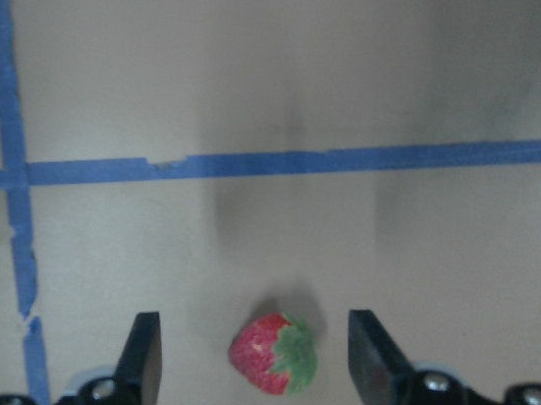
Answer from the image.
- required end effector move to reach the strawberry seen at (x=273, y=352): Right: 0.009 m, down: 0.017 m and forward: 0.020 m.
